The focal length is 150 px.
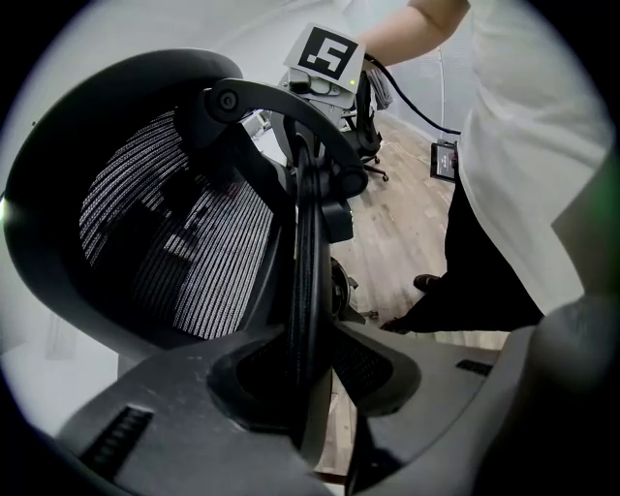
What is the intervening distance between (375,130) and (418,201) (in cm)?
79.9

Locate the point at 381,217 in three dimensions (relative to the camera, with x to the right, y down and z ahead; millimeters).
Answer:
(667, -295, 1293)

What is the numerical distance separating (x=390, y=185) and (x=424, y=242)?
759 millimetres

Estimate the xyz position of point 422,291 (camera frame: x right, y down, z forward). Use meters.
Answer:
(0.814, 0.312, 0.888)

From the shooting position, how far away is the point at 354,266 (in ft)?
3.916

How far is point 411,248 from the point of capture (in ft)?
3.447

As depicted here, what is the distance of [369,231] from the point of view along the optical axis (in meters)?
1.283

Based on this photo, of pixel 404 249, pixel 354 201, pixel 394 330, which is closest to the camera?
pixel 394 330

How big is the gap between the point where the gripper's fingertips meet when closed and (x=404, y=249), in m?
1.228

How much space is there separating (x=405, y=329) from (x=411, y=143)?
92.38 inches

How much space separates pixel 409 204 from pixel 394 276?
0.734 metres

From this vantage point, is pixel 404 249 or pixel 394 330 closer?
pixel 394 330

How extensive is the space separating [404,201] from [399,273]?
752 mm

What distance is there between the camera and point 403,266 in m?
1.020

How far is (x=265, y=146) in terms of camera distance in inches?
49.36

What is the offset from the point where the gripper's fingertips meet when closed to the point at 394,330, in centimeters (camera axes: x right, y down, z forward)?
(56.1, 50.9, 72.6)

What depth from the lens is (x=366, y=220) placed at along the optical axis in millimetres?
1347

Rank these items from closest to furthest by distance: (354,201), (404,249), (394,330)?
(394,330)
(404,249)
(354,201)

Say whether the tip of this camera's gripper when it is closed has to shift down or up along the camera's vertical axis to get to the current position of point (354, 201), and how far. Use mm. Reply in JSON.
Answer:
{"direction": "up", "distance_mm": 560}

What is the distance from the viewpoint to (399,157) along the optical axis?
5.079 feet

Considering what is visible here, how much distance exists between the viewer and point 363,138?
1.081 m

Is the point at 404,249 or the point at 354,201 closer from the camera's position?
the point at 404,249

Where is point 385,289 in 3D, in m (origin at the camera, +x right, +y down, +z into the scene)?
(0.558, 0.308, 1.011)

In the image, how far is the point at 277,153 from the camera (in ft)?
3.323

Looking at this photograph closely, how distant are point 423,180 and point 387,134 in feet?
4.389
